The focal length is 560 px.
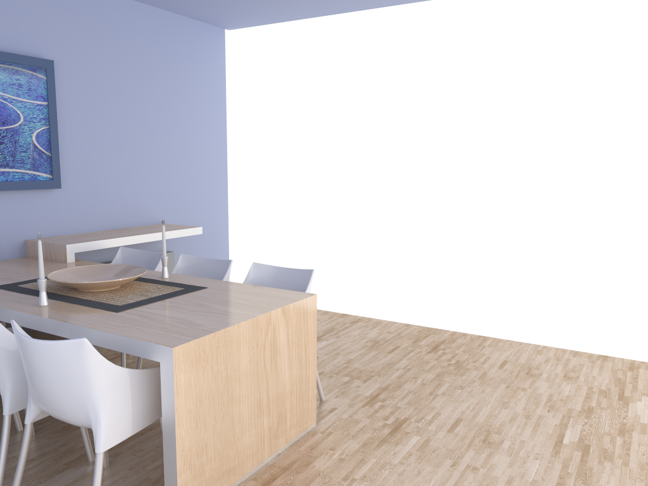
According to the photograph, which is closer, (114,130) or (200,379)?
(200,379)

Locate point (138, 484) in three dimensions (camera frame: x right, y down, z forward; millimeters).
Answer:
(-804, 1049, 2438)

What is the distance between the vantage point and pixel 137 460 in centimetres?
263

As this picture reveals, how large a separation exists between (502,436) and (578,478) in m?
0.44

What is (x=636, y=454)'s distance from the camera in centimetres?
272

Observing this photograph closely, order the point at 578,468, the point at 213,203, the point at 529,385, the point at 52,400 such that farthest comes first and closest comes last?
1. the point at 213,203
2. the point at 529,385
3. the point at 578,468
4. the point at 52,400

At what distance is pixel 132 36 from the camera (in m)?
4.61

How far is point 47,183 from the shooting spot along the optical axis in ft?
13.1

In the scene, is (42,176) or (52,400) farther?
(42,176)

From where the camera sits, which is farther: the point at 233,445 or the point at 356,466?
the point at 356,466

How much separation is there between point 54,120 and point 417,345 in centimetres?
314

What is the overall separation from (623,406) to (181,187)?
392 centimetres

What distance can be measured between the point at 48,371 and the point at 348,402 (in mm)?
1784

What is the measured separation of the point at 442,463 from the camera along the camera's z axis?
2.62 meters

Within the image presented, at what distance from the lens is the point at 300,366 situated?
281 cm

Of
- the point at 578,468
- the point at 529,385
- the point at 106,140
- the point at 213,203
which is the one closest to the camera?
the point at 578,468

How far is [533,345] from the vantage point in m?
4.34

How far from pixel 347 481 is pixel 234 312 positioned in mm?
897

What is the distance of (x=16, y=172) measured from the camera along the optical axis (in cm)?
380

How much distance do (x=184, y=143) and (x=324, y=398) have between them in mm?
2929

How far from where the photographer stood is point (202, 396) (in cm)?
220

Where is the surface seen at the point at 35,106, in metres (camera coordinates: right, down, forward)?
(-1.99, -0.94, 3.88)

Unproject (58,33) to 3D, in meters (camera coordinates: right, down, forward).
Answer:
(-1.92, -1.51, 4.05)
